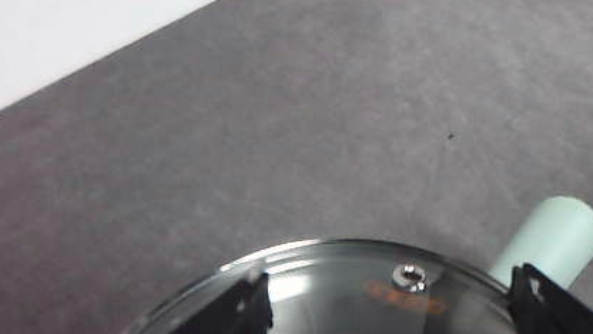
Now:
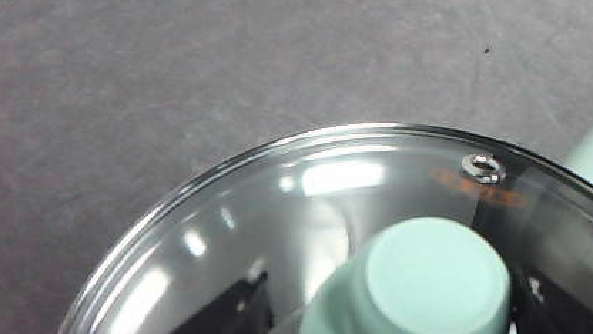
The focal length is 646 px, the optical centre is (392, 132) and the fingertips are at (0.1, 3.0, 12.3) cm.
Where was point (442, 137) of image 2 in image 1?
[378, 249]
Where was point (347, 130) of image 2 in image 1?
[300, 247]
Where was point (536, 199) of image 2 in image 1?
[457, 303]
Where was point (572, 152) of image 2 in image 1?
[509, 243]
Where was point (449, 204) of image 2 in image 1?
[381, 313]
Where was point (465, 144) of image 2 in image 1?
[397, 255]
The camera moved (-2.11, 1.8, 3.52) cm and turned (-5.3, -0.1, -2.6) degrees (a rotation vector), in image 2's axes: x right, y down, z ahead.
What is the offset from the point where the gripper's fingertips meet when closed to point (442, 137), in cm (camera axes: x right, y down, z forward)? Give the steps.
Same point in image 1: (378, 249)
Lens distortion: small
Corrected for the turn = (378, 249) rotated by (5.3, 0.1, 2.6) degrees = (375, 187)
Disparity in x = 375 − 442 = -67 px
Pixels from centre = 375 − 392 = -17 px
Depth = (focal length × move right − pixels from centre × move ahead) ÷ disparity = (646 × (-2.11) − (-17) × 3.52) ÷ (-67) = (-1363.06 − (-59.84)) ÷ (-67) = -1303.22 ÷ (-67) = 19.5 cm
Right of the camera = (x − centre x) × depth ÷ focal length = (442 − 392) × 19.5 ÷ 646 = 1.5 cm
Down from the camera = (y − centre y) × depth ÷ focal length = (137 − 132) × 19.5 ÷ 646 = 0.2 cm
Offset = (right, down, depth) − fingertips = (1.5, 0.2, 19.5) − (0.1, 3.0, 12.3) = (1.4, -2.8, 7.2) cm
Between the fingers? no
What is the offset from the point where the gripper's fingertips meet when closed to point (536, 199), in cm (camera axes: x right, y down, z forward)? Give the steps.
Same point in image 1: (457, 303)
Lens distortion: small
Corrected for the turn = (457, 303) rotated by (5.3, 0.1, 2.6) degrees = (450, 243)
Disparity in x = 450 − 536 = -86 px
Pixels from centre = 450 − 392 = 58 px
Depth = (focal length × move right − pixels from centre × move ahead) ÷ disparity = (646 × (-2.11) − 58 × 3.52) ÷ (-86) = (-1363.06 − 204.16) ÷ (-86) = -1567.22 ÷ (-86) = 18.2 cm
Right of the camera = (x − centre x) × depth ÷ focal length = (536 − 392) × 18.2 ÷ 646 = 4.1 cm
Down from the camera = (y − centre y) × depth ÷ focal length = (199 − 132) × 18.2 ÷ 646 = 1.9 cm
Offset = (right, down, depth) − fingertips = (4.1, 1.9, 18.2) − (0.1, 3.0, 12.3) = (4.0, -1.1, 5.9) cm
Between the fingers? no
